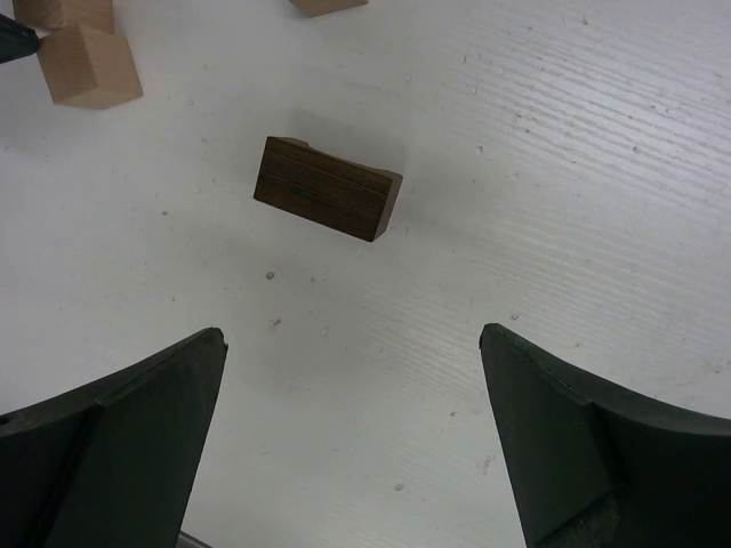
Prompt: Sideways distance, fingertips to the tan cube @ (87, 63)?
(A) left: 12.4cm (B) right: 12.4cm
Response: (A) left: 12.4cm

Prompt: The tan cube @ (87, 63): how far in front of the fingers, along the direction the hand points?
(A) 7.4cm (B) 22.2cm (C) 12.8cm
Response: (C) 12.8cm

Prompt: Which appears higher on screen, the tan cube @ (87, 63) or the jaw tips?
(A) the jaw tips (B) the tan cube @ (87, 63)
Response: (B) the tan cube @ (87, 63)

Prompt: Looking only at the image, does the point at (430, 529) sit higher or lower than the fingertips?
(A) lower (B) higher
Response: (A) lower

